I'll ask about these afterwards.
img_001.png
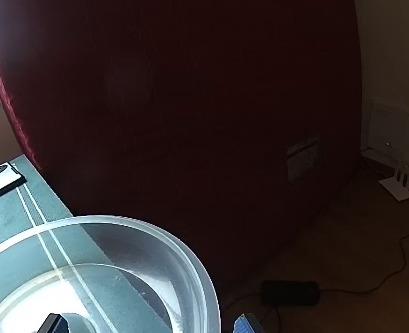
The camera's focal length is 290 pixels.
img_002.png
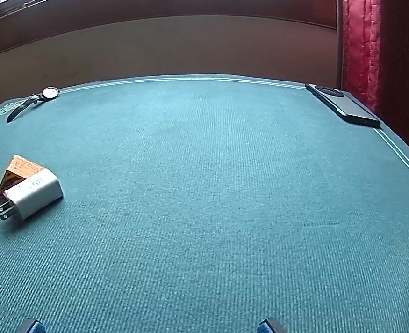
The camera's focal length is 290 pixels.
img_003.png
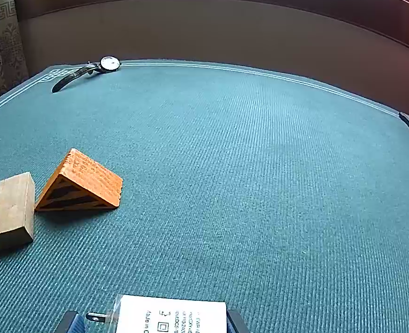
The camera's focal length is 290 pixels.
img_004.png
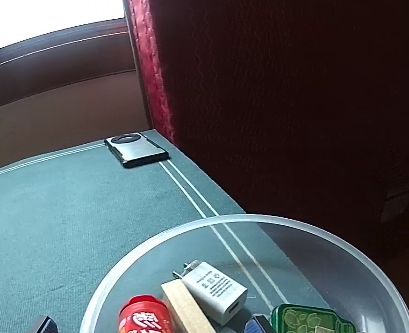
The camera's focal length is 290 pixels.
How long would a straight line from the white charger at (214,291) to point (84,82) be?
roughly 64.5 cm
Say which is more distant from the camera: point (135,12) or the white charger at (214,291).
Point (135,12) is further.
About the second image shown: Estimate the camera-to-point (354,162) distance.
I'd estimate 29.2 cm.
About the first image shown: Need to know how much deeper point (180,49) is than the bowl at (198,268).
Estimated 46.9 cm.
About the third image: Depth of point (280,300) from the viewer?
Roughly 12.6 cm.
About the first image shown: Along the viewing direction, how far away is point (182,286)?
The camera is 17.3 cm from point (182,286).
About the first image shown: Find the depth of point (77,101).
Approximately 51.0 cm.
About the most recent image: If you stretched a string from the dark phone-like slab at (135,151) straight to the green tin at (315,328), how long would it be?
About 39.4 cm, straight-line.
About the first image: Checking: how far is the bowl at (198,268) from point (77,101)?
About 45.5 cm.
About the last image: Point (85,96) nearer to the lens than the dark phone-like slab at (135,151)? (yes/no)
no
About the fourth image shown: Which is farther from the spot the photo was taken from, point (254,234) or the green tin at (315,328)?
Point (254,234), it's more distant.
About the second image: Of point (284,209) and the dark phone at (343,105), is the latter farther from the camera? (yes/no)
yes
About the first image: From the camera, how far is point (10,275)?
Somewhere near 20.2 cm.
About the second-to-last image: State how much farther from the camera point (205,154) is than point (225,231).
It's 6.4 cm farther away.
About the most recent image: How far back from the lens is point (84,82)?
I'd estimate 66.6 cm.
